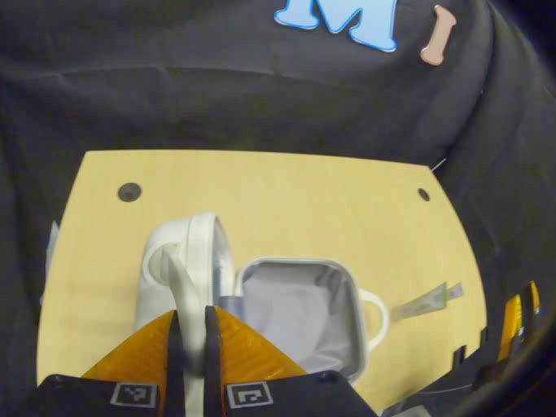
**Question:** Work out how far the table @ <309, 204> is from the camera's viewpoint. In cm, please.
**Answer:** 68.0

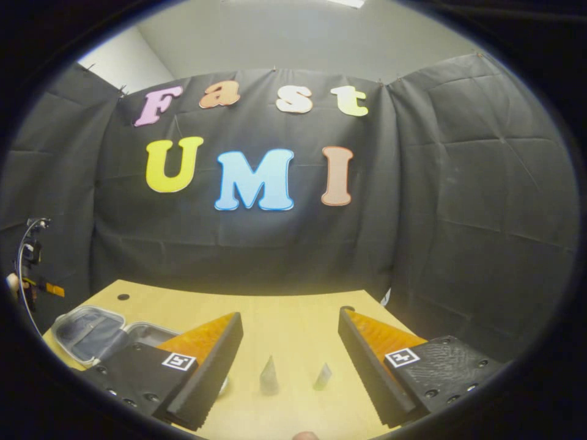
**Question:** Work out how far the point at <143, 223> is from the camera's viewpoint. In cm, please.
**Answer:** 72.1

